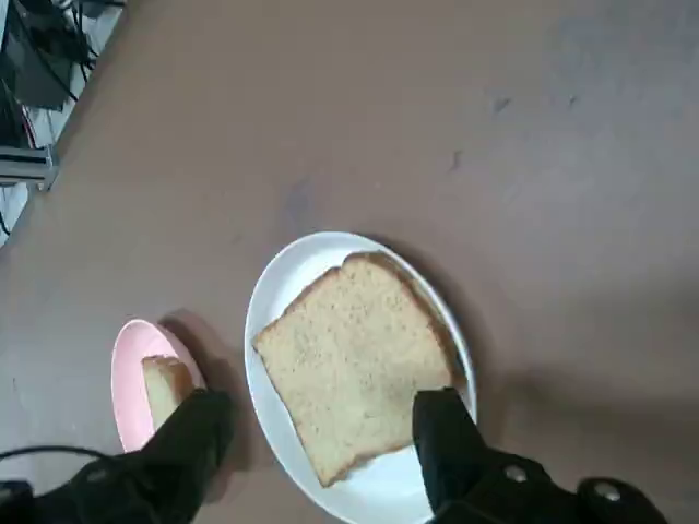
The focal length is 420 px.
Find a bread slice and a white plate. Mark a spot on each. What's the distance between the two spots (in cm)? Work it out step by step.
Bread slice: at (355, 346), depth ≈ 24.5 cm
White plate: at (382, 491), depth ≈ 26.0 cm
Offset across the image ≈ 9.5 cm
Depth offset = 26.0 - 24.5 = 1.5 cm
Straight-line distance = √(offset across the image² + depth offset²) = √(9.5² + 1.5²) = 9.6 cm
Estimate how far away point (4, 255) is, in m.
0.893
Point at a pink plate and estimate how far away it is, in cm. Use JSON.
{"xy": [142, 338], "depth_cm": 45.5}
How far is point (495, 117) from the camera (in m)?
0.205
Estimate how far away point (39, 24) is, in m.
0.517
